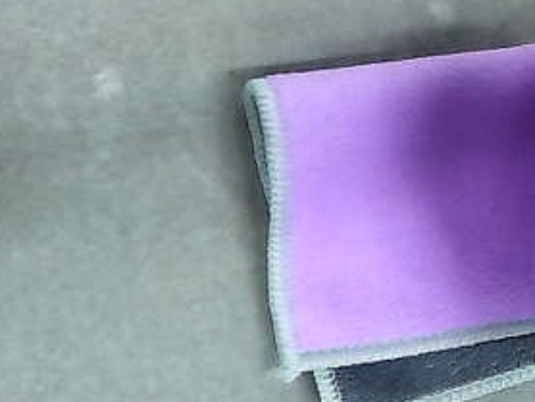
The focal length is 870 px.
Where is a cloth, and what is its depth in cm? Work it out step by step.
Pixel: (420, 214)
Opposite edges: (478, 52), (525, 381)
Size in the image = √((525 − 478)² + (381 − 52)²) = 332 px
True size ≈ 12.0 cm
Depth = focal length × true size ÷ size in the image = 870 × 12.0 ÷ 332 = 31.4 cm
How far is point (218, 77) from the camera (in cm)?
29.6
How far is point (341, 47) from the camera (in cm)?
31.4
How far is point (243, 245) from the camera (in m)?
0.293
